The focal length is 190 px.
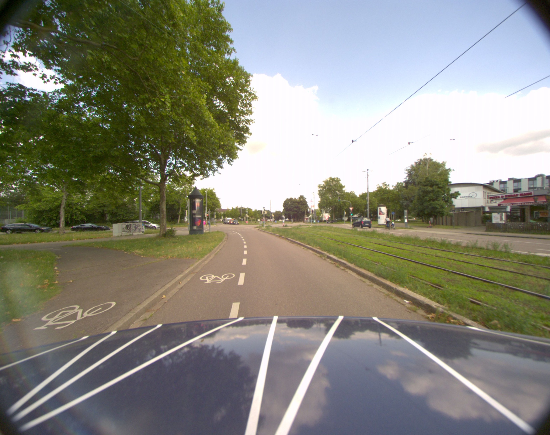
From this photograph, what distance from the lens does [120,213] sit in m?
46.8

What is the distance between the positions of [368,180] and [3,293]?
4088 cm

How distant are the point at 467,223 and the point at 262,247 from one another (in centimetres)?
3539

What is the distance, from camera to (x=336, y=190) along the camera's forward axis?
73.1m

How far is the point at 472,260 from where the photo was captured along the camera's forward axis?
7.42m

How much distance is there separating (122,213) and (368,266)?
5565cm

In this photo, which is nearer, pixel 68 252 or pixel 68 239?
pixel 68 252

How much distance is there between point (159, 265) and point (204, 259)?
1.52 m

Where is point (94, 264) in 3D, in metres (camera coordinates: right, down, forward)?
(-6.62, 1.63, 7.04)

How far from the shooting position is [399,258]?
787cm

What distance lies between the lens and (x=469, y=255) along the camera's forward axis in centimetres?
816

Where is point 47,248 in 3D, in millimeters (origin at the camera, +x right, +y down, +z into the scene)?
(-15075, 1898, 12718)

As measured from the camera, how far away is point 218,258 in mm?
8294

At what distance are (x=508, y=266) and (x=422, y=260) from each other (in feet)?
8.29

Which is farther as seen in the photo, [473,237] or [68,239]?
[68,239]

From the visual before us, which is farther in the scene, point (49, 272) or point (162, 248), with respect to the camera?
point (162, 248)

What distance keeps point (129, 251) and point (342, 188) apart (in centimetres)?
7395

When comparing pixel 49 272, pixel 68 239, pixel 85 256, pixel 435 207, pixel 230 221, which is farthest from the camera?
pixel 230 221

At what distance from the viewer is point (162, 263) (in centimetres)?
722

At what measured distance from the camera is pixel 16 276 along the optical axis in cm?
522

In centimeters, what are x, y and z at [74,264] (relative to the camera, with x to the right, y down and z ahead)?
(-740, 164, 710)

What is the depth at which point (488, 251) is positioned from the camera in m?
8.16

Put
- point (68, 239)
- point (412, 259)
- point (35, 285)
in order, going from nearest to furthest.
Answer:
point (35, 285) < point (412, 259) < point (68, 239)
